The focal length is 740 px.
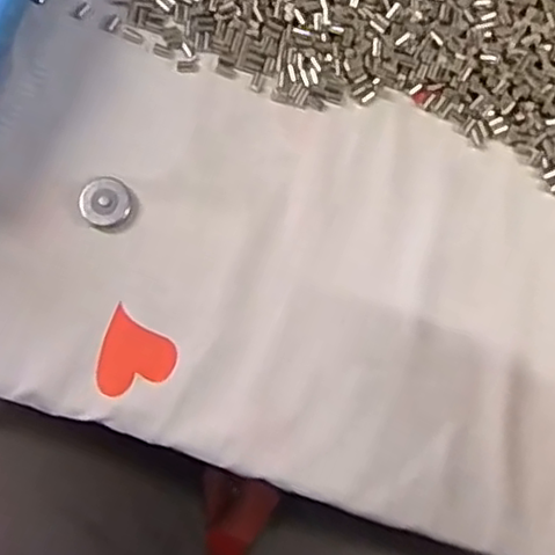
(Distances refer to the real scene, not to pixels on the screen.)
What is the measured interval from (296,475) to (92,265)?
16.1 cm

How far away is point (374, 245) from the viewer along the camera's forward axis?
17.11 inches

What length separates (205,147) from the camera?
433 mm

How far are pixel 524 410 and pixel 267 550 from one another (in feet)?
0.94

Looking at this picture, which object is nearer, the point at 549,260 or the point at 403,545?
the point at 549,260

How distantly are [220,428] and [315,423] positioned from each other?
0.05m

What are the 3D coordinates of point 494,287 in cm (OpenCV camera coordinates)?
(12.5, 0.5, 43.6)

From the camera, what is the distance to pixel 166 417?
41.3 cm

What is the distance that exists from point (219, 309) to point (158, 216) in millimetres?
65

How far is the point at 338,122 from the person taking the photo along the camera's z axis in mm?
444

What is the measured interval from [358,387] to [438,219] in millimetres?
109

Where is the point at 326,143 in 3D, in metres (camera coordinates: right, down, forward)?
(0.029, -0.082, 0.441)

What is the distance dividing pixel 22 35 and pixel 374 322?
0.27 m

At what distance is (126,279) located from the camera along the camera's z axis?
1.375 ft

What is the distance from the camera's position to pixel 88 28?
43.5 cm

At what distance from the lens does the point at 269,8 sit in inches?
17.34

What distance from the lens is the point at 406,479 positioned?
41.8 centimetres

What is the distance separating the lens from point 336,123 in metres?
0.44

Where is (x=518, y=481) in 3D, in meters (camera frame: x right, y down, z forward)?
(0.130, 0.108, 0.421)

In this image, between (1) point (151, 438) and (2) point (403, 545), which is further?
(2) point (403, 545)
